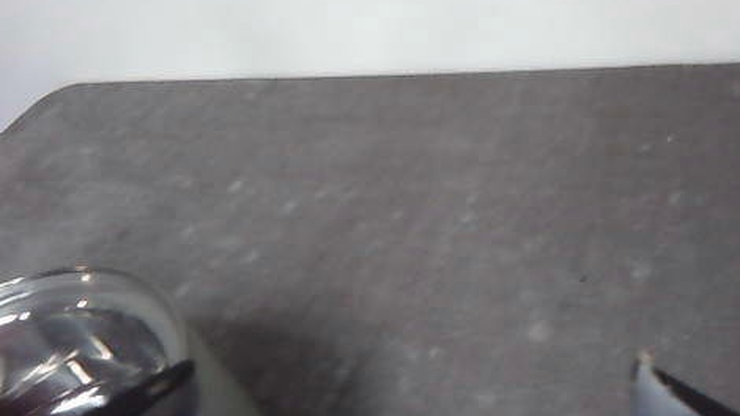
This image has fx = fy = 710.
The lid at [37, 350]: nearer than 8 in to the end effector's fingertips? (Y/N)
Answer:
N
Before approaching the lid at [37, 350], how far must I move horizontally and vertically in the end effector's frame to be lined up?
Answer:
9.3 in left, 6.0 in down
